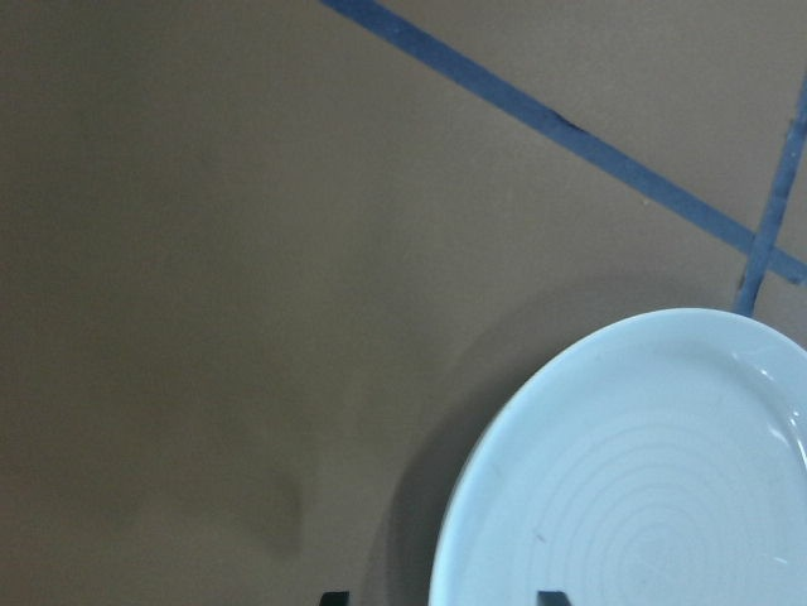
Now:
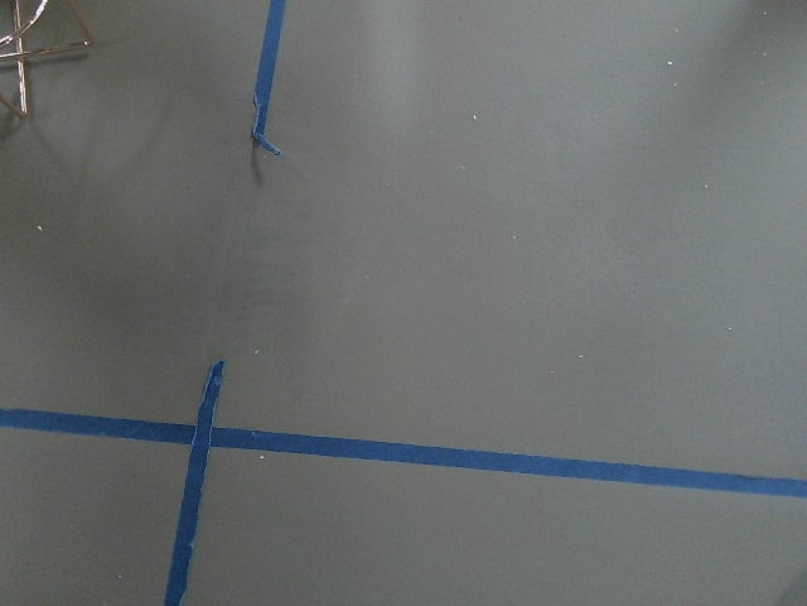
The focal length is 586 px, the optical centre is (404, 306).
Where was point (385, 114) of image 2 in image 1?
out of view
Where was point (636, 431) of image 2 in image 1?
out of view
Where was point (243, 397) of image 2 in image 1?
out of view
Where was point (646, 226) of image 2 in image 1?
out of view
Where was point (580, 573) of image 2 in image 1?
[230, 123]
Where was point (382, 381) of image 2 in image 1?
out of view
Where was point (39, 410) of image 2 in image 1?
out of view
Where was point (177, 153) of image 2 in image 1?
out of view
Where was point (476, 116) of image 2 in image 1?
out of view
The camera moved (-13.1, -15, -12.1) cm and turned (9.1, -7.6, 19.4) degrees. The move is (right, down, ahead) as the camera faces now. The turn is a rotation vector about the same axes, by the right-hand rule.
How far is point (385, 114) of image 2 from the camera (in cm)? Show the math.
Match in image 1: out of view, so can't triangulate
Depth ≈ 36.6 cm
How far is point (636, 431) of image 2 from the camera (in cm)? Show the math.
Match in image 1: out of view, so can't triangulate
Depth ≈ 33.0 cm
